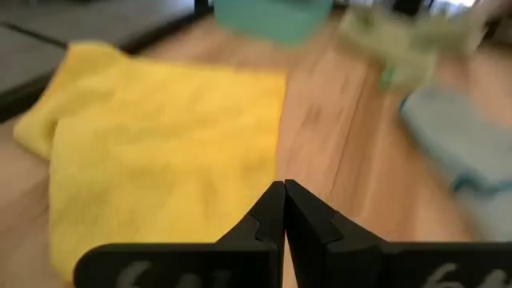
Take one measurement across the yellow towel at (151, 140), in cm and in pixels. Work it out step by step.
Physical span: about 23.7 cm
Edges: (50, 168), (280, 105)
Apparent span = sqrt((280 - 50)^2 + (168 - 105)^2) = 238 px
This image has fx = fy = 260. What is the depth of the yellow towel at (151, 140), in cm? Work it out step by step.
Depth = focal length * physical span / apparent span = 260 * 23.7 / 238 = 25.9 cm
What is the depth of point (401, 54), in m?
0.424
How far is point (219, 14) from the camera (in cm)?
47.8
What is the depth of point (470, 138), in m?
0.270
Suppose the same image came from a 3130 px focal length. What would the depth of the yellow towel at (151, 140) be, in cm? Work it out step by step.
Depth = focal length * physical span / apparent span = 3130 * 23.7 / 238 = 311.7 cm
